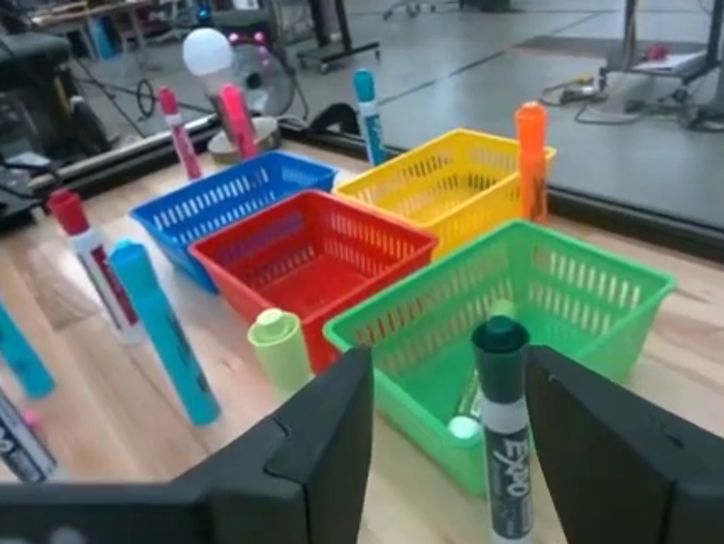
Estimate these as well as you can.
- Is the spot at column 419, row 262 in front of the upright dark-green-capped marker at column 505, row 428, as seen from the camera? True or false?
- False
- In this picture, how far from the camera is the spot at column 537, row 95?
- ~11.1 ft
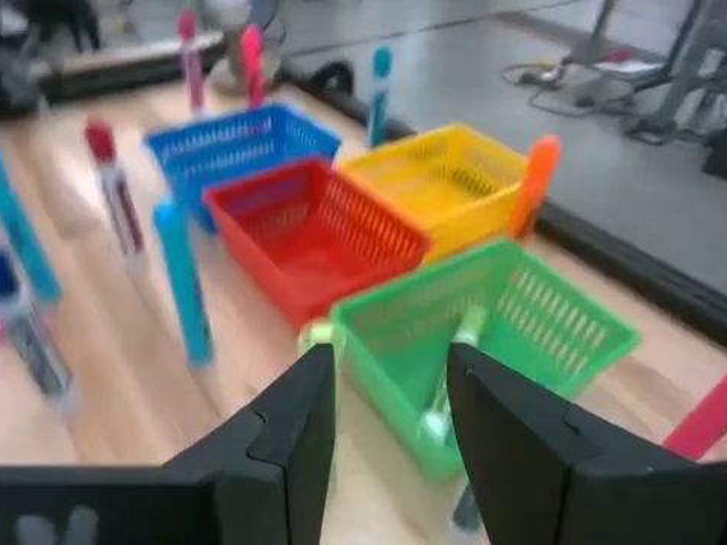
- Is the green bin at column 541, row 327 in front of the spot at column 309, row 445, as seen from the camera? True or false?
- False
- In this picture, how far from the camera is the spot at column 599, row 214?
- ~6.9 ft
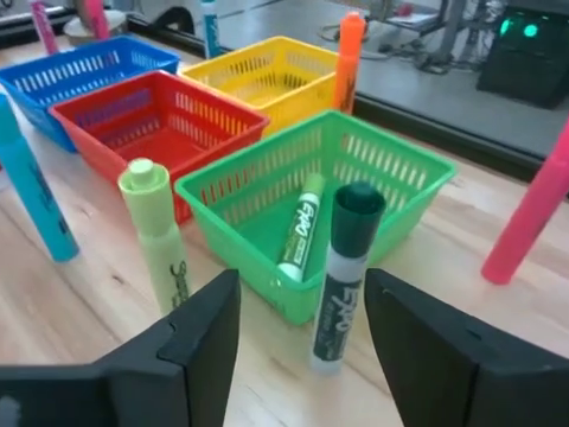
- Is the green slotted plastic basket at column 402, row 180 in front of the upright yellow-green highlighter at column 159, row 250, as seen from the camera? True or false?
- False
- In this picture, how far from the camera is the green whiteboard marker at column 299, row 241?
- ~0.8 ft
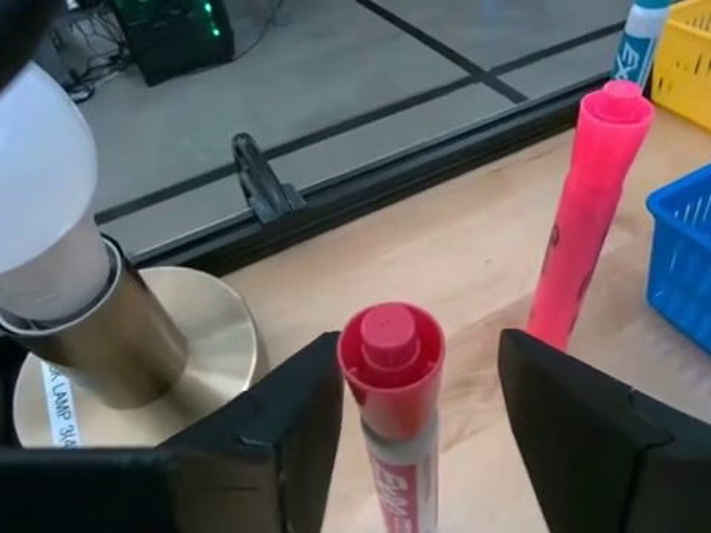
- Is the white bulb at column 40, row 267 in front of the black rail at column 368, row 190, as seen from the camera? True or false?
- True
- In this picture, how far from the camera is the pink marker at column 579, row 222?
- ~0.5 ft
